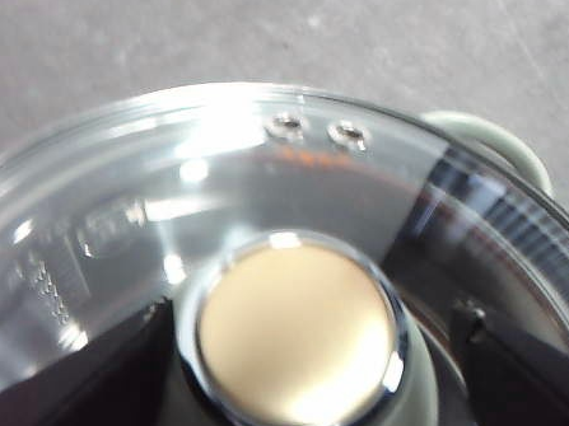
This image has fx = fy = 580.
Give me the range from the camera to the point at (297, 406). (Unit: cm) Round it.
11 cm

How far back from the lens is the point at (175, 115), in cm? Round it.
21 cm

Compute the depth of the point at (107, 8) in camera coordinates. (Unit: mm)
454 mm

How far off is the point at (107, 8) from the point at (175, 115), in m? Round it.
0.29 m

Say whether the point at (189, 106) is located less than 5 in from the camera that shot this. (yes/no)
no

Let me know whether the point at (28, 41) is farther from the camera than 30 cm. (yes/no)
yes

